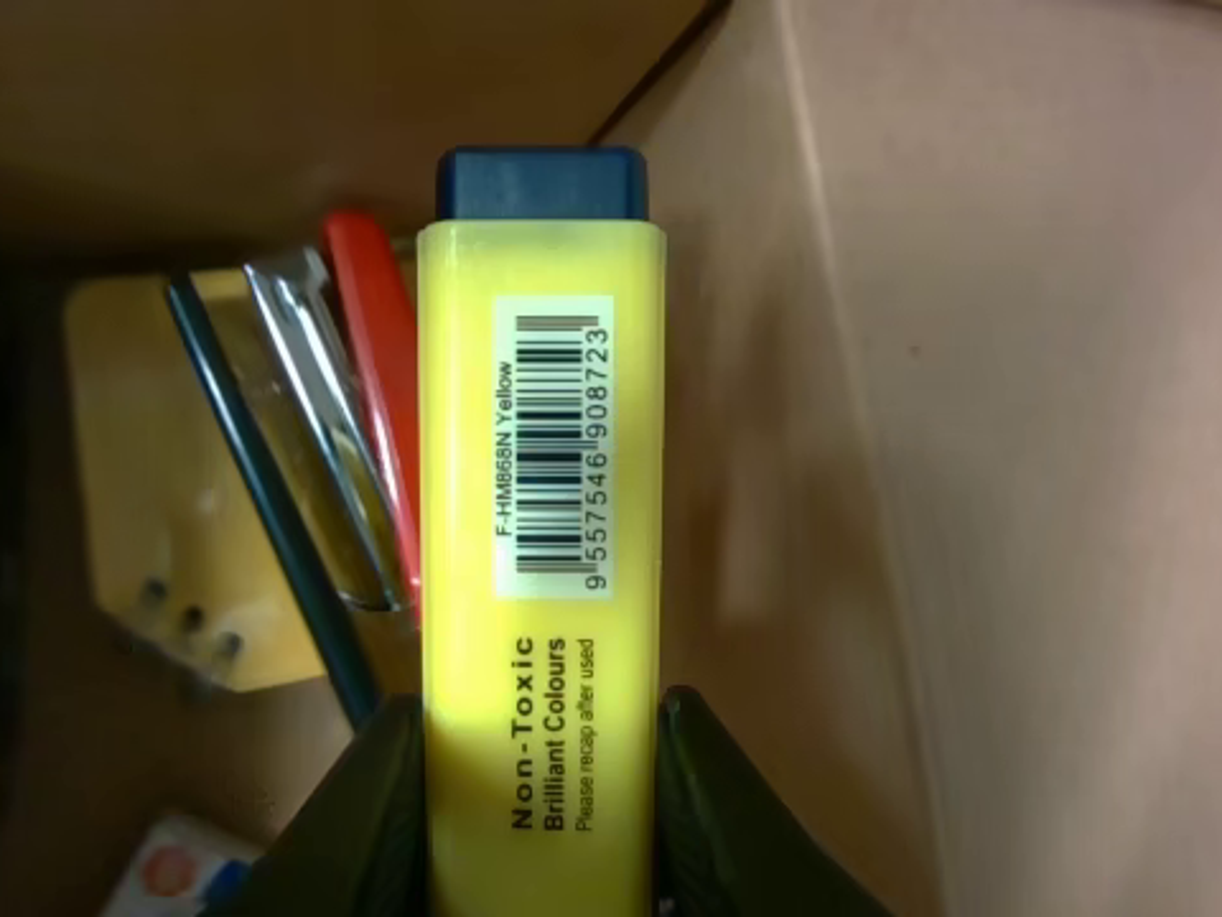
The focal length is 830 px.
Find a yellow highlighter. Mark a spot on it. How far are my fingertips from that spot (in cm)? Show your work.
Where the fingertips would meet: at (527, 758), depth ≈ 9.5 cm
Yellow highlighter: at (540, 253), depth ≈ 7.6 cm
Ahead = object depth − fingertip depth = 7.6 − 9.5 = -1.9 cm
Right of the fingertips ≈ 0.1 cm
Down from the fingertips ≈ -5.3 cm
Total distance = √(ahead² + right² + down²) = √((-1.9)² + 0.1² + (-5.3)²) = 5.6 cm
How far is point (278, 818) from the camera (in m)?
0.166
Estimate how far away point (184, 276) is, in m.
0.153
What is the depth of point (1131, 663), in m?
0.119
